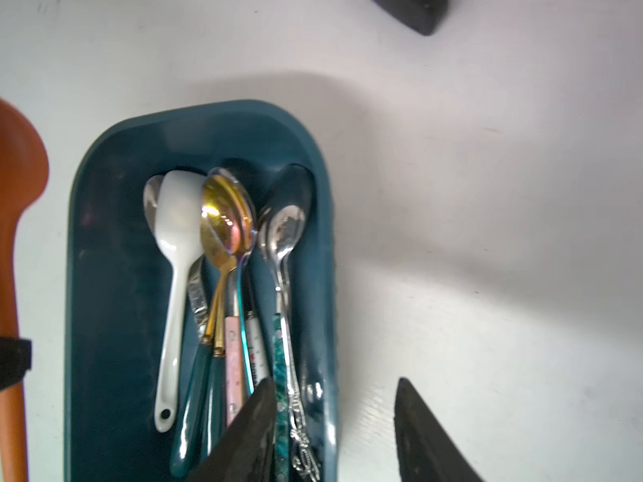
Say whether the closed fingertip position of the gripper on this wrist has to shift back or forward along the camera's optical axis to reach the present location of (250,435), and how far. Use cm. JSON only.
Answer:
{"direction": "back", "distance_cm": 2.5}

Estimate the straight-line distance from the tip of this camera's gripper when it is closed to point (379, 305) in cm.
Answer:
9.5

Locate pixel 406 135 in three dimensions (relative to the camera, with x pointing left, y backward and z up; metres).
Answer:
(-0.057, -0.180, 0.066)

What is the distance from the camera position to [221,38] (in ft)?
0.707

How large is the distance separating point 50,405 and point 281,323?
24.8 cm

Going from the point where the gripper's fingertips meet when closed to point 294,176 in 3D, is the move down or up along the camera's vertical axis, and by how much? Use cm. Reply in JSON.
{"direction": "up", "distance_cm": 9.1}

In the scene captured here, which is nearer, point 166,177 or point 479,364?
point 479,364

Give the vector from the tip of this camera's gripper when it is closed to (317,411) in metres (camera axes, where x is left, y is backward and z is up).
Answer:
(0.005, -0.085, -0.055)

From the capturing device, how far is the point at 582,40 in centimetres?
15.9

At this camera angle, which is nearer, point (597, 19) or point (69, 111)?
point (597, 19)

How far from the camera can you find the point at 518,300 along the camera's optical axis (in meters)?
0.163

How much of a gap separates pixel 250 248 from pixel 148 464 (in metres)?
0.163

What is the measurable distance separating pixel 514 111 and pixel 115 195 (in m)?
0.265

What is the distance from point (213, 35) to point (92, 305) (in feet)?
0.675

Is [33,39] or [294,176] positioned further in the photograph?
[33,39]

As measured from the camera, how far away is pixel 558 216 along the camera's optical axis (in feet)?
0.522

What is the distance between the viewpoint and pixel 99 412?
175 mm

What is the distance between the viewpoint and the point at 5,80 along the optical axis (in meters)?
0.273

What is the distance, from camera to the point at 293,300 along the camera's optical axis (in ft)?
0.632

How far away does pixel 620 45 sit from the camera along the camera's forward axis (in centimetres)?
15.4

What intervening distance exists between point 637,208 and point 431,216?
0.364 feet

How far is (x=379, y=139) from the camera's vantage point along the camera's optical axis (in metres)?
0.184

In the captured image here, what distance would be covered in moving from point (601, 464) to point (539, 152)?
0.171 metres

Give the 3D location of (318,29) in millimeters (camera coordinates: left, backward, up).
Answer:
(2, -195, 143)

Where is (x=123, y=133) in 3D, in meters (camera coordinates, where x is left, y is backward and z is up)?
(0.119, -0.164, 0.060)
